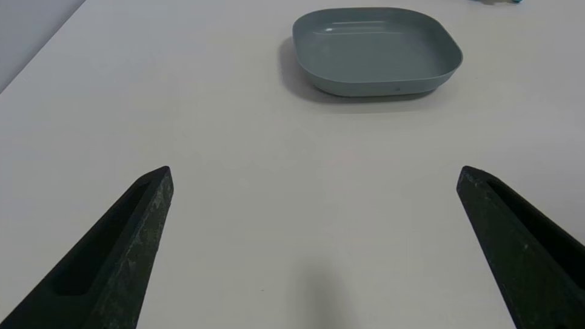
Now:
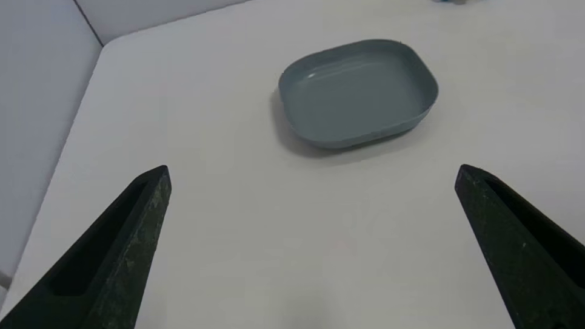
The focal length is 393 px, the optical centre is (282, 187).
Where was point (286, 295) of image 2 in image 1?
[268, 223]
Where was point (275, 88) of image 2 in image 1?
[289, 36]
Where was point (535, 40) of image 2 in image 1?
[561, 44]
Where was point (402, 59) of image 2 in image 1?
[426, 33]
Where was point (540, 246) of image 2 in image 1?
on the gripper
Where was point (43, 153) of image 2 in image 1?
[18, 46]
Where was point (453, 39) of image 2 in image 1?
[478, 29]
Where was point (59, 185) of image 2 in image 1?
[28, 82]
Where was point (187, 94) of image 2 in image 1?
[191, 27]
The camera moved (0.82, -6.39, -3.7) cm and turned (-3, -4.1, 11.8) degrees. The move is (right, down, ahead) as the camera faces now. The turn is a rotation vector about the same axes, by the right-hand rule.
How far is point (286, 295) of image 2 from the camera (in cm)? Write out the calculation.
In image 1: (268, 223)
Lens distortion: small
With the camera's turn undone = (268, 223) rotated by (3, 4.1, -11.8) degrees = (301, 202)
Shift in y = 202 - 295 = -93 px
Pixels from centre = 202 - 187 = 15 px
Depth = (focal length * move down - pixels from centre * move ahead) / shift = (393 * (-6.39) - 15 * (-3.7)) / (-93) = (-2511.27 - (-55.5)) / (-93) = -2455.77 / (-93) = 26.4 cm
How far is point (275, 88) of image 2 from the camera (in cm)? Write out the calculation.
In image 1: (289, 36)
Lens distortion: small
With the camera's turn undone = (289, 36) rotated by (3, 4.1, -11.8) degrees = (284, 11)
Shift in y = 11 - 88 = -77 px
Pixels from centre = 11 - 187 = -176 px
Depth = (focal length * move down - pixels from centre * move ahead) / shift = (393 * (-6.39) - (-176) * (-3.7)) / (-77) = (-2511.27 - 651.2) / (-77) = -3162.47 / (-77) = 41.1 cm
